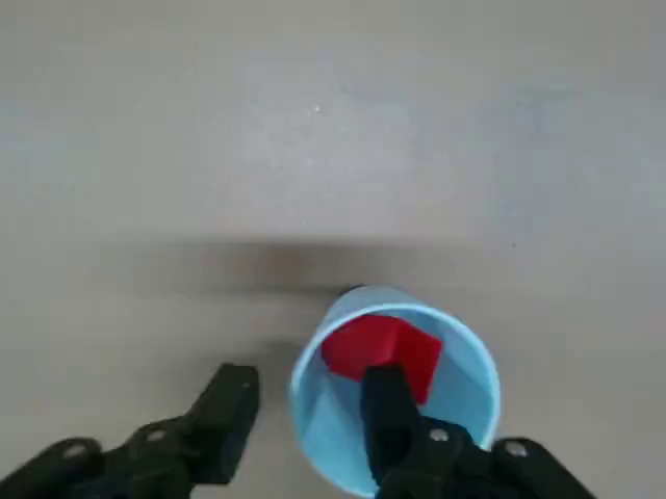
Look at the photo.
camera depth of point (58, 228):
21 cm
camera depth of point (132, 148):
21 cm
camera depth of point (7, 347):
22 cm
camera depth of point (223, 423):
10 cm
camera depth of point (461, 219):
22 cm
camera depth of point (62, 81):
20 cm
